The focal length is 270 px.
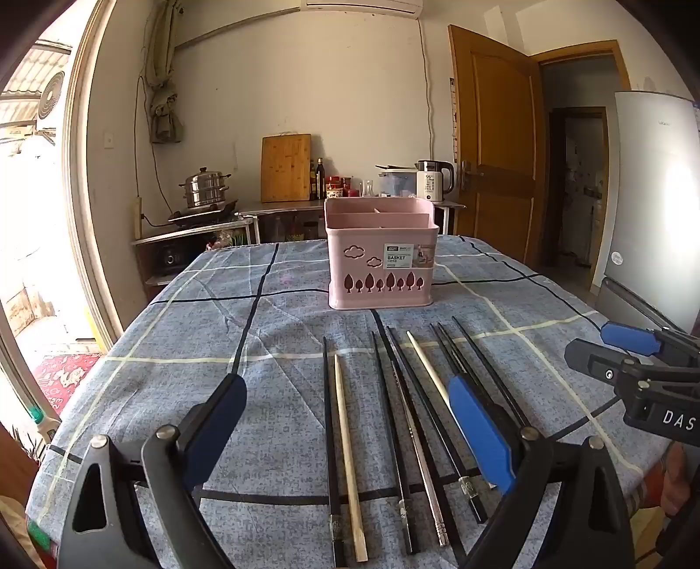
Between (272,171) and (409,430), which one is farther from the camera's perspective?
(272,171)

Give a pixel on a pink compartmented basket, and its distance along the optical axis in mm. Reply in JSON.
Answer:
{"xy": [380, 254], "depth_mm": 337}

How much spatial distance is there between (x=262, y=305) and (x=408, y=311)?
205mm

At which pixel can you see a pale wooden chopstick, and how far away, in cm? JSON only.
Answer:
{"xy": [345, 437], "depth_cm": 18.2}

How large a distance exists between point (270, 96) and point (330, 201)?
5.105 feet

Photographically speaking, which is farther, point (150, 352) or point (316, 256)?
point (316, 256)

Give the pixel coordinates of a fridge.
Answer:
(656, 196)

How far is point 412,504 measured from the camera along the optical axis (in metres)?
0.132

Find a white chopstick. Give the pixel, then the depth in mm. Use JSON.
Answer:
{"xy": [428, 367], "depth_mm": 248}

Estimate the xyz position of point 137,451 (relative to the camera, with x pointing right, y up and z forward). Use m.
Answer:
(-0.171, -0.123, 0.145)

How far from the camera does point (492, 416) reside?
0.243 ft

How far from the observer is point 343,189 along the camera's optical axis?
5.100 feet

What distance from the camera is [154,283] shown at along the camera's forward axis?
1.262 m

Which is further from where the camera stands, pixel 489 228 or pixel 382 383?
pixel 489 228

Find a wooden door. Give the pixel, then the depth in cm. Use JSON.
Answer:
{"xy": [499, 145], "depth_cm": 126.7}

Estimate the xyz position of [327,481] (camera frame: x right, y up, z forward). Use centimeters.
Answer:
(-1.2, -11.9, 15.0)

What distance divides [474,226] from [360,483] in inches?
65.73

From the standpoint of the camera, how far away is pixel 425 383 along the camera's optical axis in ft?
0.764

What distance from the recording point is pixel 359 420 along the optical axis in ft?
0.654

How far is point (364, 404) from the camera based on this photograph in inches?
8.46

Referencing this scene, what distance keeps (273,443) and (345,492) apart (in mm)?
67

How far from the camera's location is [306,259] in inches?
21.62

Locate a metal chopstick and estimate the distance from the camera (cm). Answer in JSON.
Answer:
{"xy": [418, 437], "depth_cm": 17.9}
